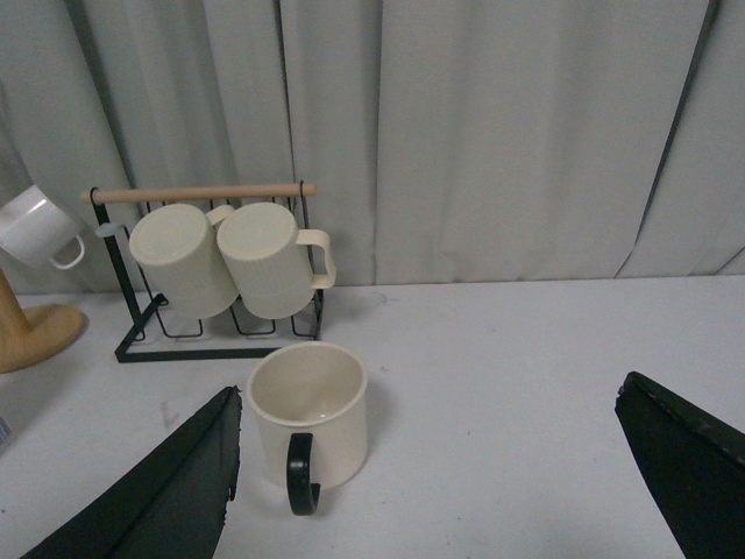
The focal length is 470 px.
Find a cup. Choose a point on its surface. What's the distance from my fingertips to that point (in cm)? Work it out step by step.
Where the fingertips would meet: pixel (409, 389), depth ≈ 10.0 cm
Cup: pixel (306, 389), depth ≈ 42.2 cm
Ahead = object depth − fingertip depth = 42.2 − 10.0 = 32.2 cm
Right of the fingertips ≈ -6.8 cm
Down from the fingertips ≈ 7.3 cm
Straight-line distance = √(ahead² + right² + down²) = √(32.2² + (-6.8)² + 7.3²) = 33.7 cm
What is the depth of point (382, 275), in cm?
61.9
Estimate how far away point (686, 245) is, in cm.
58.9
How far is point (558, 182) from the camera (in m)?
0.535
